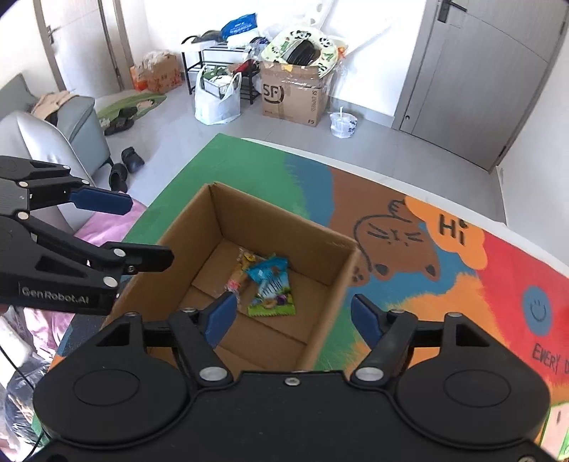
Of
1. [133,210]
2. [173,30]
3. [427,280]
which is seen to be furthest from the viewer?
[173,30]

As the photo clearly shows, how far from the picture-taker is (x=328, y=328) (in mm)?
189

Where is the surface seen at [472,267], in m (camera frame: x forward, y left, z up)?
(0.331, -0.270, -0.049)

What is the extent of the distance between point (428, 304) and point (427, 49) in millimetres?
1578

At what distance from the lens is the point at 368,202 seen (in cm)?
38.5

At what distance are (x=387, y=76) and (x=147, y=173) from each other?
62.77 inches

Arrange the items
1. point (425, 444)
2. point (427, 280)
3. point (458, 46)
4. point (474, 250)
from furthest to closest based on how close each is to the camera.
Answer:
point (458, 46), point (474, 250), point (427, 280), point (425, 444)

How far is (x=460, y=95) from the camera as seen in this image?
4.135 ft

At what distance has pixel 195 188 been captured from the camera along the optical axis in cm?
38.4

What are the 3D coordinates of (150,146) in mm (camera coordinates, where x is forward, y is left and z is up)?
(1505, 931, 579)

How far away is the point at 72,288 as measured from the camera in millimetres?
79

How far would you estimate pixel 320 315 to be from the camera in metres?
0.28

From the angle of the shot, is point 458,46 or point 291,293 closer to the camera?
point 291,293

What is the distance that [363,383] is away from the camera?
0.175ft

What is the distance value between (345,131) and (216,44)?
113.3 cm

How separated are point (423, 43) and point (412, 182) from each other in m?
0.88

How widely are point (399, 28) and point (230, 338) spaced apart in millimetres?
1707

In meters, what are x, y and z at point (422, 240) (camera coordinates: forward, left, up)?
(0.352, -0.188, -0.008)

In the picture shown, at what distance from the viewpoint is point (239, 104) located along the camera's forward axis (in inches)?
63.46

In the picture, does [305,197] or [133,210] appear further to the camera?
[133,210]

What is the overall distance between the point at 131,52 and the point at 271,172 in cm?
255.8

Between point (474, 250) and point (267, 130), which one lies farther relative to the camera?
point (267, 130)

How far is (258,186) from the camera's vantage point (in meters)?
0.39
